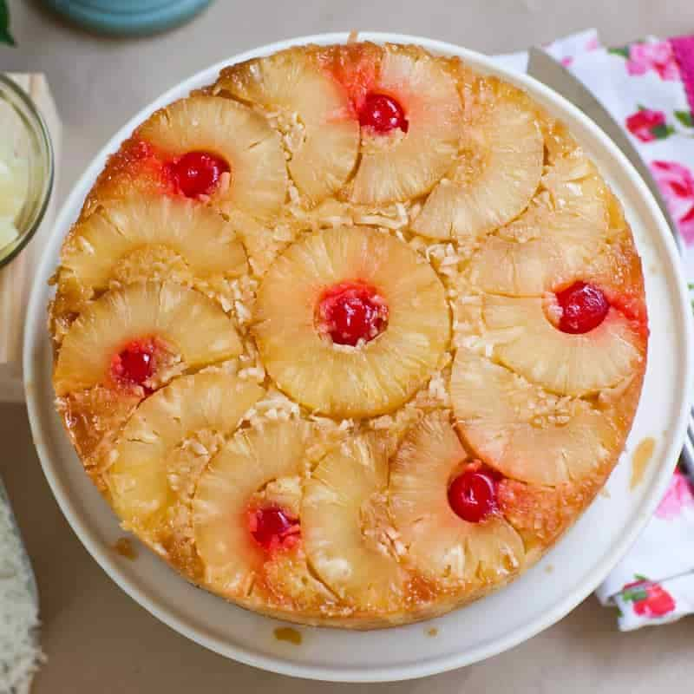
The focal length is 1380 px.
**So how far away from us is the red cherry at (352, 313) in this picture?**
22.2 inches.

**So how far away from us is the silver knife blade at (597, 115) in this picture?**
26.6 inches.

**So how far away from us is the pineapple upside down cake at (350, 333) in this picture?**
22.2 inches.

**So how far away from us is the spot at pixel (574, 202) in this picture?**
23.1 inches.

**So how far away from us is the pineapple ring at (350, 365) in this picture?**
22.0 inches.

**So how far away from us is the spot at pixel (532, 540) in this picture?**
21.6 inches.

